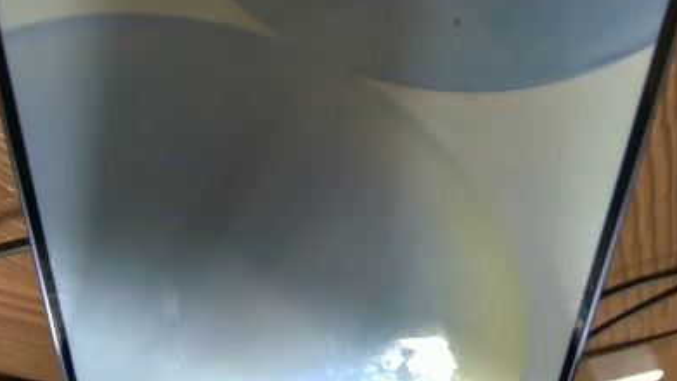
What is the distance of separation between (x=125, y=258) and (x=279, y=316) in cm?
2.2

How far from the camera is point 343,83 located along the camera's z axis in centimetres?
6.5

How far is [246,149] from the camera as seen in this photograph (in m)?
0.068

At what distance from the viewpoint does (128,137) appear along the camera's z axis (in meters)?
0.067

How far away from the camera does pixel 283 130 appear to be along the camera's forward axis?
6.7cm

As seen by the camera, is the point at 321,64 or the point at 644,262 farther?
the point at 644,262

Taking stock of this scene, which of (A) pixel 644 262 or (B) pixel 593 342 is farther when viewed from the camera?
(B) pixel 593 342

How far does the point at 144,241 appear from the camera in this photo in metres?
0.072

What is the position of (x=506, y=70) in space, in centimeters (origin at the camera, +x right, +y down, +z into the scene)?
(1.9, -1.3, 6.4)

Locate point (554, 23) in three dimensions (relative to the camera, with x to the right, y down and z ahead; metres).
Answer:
(0.023, -0.018, 0.062)

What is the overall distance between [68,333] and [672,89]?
0.188 meters

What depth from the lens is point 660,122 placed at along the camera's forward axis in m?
0.198

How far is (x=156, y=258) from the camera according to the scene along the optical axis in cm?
7.3

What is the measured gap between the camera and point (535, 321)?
77 millimetres

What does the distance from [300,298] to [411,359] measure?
0.019 metres

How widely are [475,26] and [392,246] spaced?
28 mm

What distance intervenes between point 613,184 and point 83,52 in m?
0.064

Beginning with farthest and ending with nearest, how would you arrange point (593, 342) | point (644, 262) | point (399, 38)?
point (593, 342) > point (644, 262) > point (399, 38)

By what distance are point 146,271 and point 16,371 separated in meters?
0.282

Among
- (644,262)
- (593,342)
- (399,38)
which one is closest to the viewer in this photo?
(399,38)

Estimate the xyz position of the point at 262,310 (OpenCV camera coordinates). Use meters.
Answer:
(-0.010, 0.016, 0.076)

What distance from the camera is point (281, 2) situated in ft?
0.203

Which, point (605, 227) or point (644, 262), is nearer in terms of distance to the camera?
point (605, 227)
